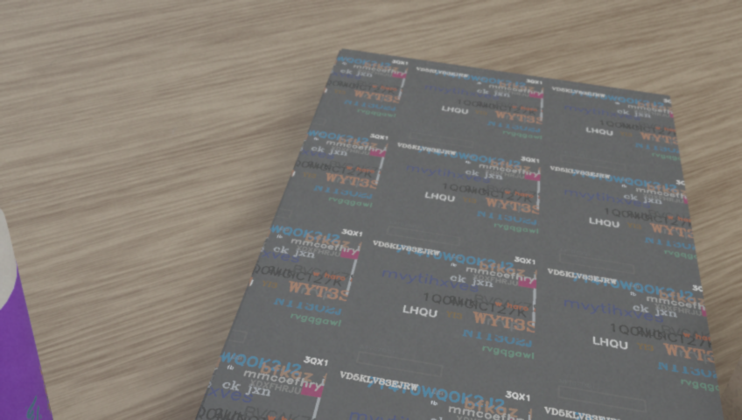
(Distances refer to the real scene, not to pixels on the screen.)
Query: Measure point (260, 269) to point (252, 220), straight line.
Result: about 5 centimeters
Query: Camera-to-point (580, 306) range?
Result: about 29 centimeters
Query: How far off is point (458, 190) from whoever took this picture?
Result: about 33 centimeters
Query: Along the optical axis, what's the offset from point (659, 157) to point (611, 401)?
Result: about -9 centimeters
